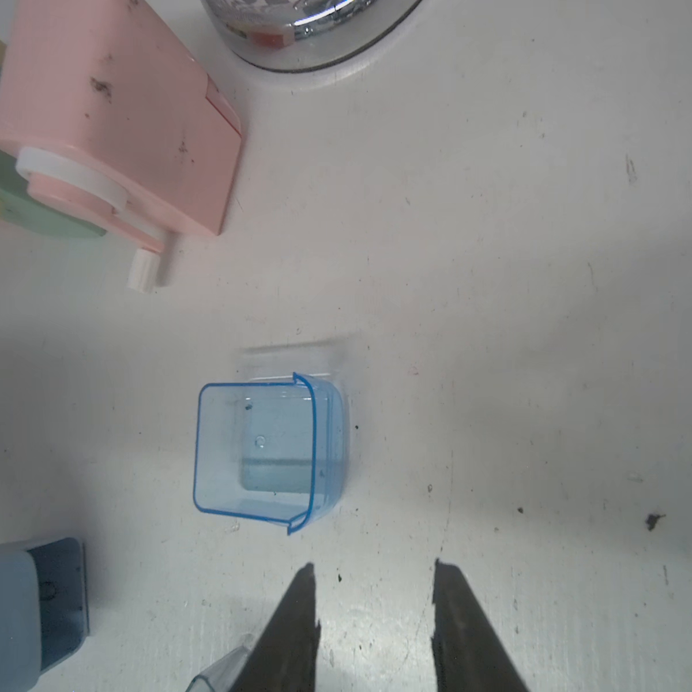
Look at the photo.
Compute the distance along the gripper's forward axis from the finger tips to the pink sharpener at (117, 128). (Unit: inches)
4.0 in
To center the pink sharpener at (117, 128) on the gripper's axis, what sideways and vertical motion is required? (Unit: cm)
9.1 cm to the left, 9.5 cm up
